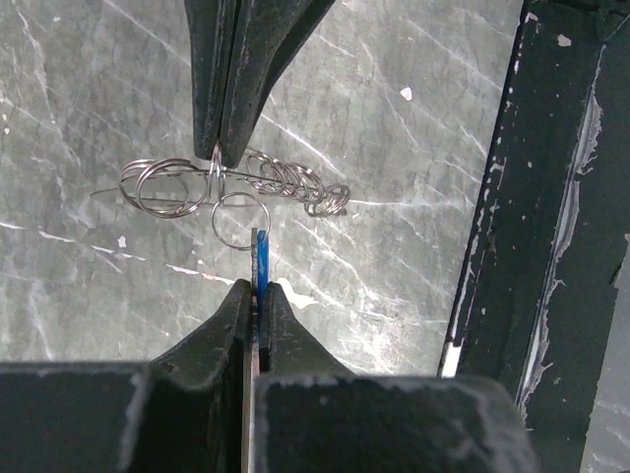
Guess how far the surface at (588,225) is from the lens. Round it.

Depth: 34 cm.

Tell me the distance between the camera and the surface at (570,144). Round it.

The camera is 34 cm from the surface at (570,144).

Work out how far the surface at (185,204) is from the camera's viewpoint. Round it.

Estimated at 31 cm.

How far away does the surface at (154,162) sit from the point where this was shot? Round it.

The depth is 31 cm.

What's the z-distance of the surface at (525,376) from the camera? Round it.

Looks like 33 cm.

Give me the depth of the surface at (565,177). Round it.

It's 34 cm away.

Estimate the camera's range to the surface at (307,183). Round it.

Looks like 32 cm.

